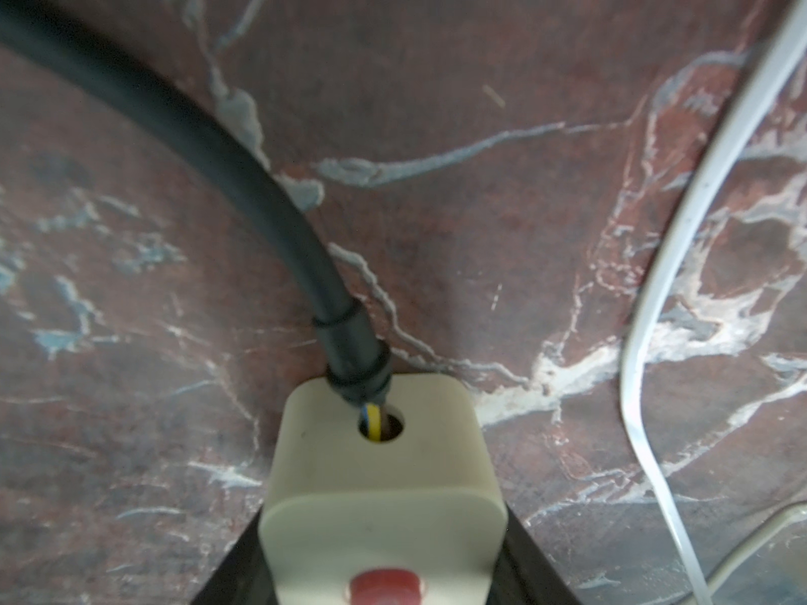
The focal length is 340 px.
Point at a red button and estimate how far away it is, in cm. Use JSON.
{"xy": [376, 583], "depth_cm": 6.8}
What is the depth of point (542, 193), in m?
0.070
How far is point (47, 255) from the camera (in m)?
0.062
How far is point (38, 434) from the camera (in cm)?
7.9
